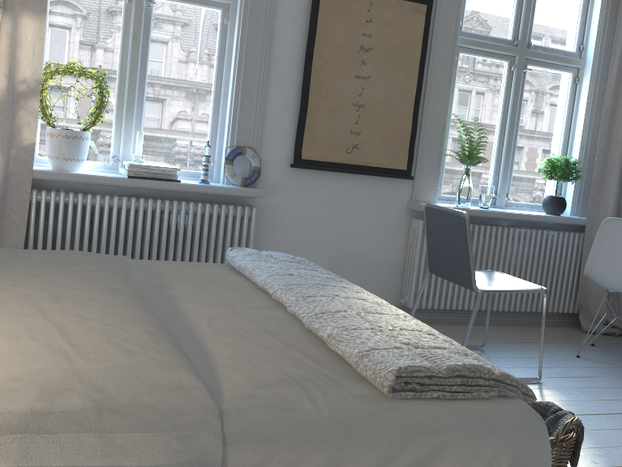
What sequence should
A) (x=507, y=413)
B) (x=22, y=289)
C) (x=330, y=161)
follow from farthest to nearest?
(x=330, y=161) → (x=22, y=289) → (x=507, y=413)

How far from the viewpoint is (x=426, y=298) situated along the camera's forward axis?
4406 millimetres

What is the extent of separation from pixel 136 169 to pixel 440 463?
2718 mm

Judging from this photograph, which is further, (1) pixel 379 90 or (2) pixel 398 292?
(2) pixel 398 292

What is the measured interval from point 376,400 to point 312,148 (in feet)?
9.38

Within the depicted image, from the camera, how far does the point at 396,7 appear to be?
164 inches

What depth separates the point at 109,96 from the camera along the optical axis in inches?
148

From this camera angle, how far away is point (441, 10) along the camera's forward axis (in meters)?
4.29

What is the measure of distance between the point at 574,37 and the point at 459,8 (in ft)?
3.27

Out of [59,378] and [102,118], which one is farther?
[102,118]

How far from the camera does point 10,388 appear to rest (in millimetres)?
1214

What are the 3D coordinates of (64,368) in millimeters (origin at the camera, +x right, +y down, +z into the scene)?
(-441, 241, 1303)

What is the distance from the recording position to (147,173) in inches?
147

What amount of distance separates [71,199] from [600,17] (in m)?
3.53

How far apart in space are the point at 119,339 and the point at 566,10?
14.0 feet

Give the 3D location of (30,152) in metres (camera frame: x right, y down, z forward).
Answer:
(-1.35, -0.39, 3.49)

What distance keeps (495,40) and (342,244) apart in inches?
65.3

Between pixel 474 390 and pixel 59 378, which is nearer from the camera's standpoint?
pixel 59 378

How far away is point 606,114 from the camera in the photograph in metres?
4.56

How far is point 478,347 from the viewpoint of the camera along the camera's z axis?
400cm

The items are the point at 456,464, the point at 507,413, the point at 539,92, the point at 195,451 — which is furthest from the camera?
the point at 539,92

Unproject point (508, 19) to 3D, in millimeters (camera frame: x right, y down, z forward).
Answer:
(1279, -1386, 4609)

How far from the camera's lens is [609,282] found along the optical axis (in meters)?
3.96
